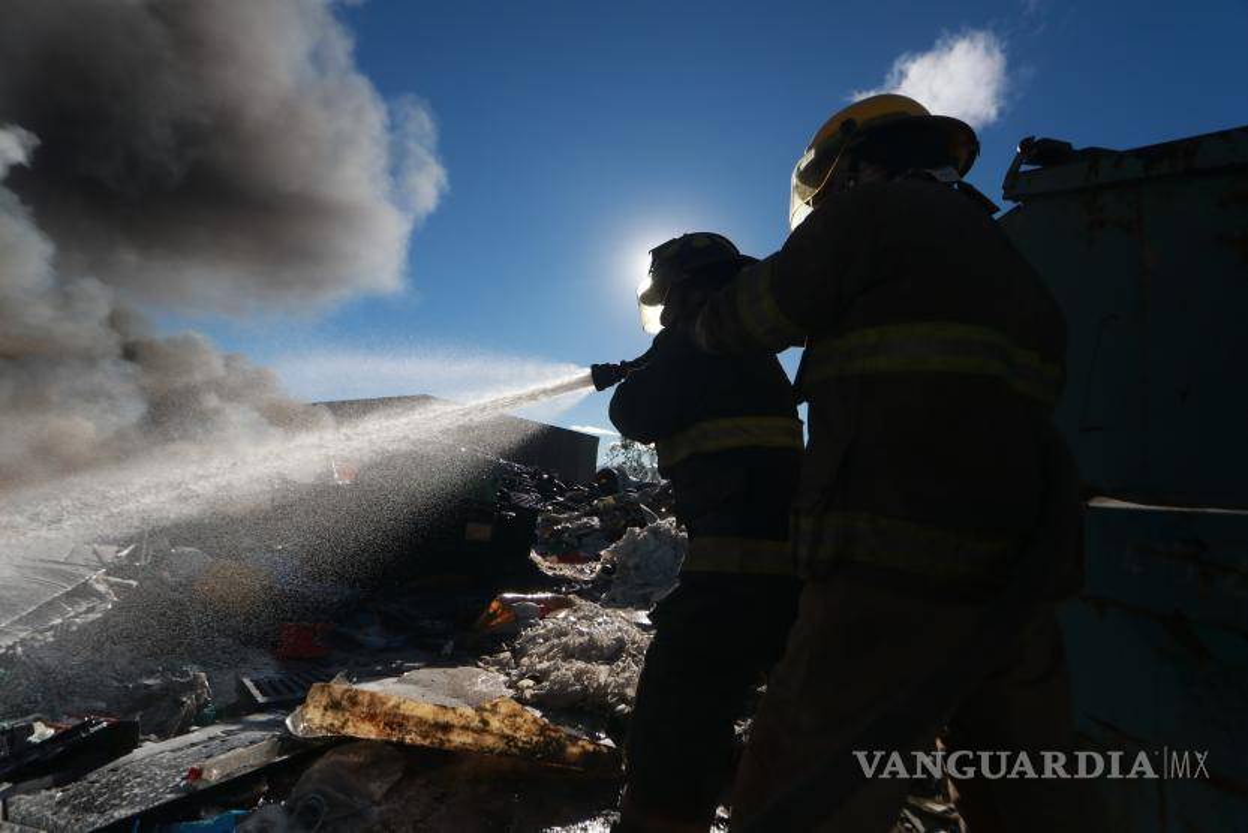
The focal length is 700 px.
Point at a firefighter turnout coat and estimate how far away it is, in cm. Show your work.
Pixel: (911, 385)
Edge pixels: (851, 191), (974, 589)
Size in pixels = √((974 − 851)² + (589 − 191)²) = 417 px
Physical size ≈ 72.9 cm
Distance = focal length × physical size ÷ size in pixels = 700 × 72.9 ÷ 417 = 122.4 cm
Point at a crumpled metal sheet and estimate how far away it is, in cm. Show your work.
Pixel: (447, 718)
Edge pixels: (306, 700), (618, 754)
Size in pixels = √((618 − 306)² + (754 − 700)²) = 317 px
Physical size ≈ 102.6 cm
Distance = focal length × physical size ÷ size in pixels = 700 × 102.6 ÷ 317 = 226.6 cm
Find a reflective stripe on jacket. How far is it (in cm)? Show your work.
Pixel: (935, 357)
Edge pixels: (812, 348), (1061, 369)
Size in pixels = √((1061 − 812)² + (369 − 348)²) = 250 px
Physical size ≈ 43.3 cm
Distance = focal length × physical size ÷ size in pixels = 700 × 43.3 ÷ 250 = 121.2 cm
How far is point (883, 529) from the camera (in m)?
1.160
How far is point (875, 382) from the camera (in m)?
1.227
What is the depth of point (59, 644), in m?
3.172
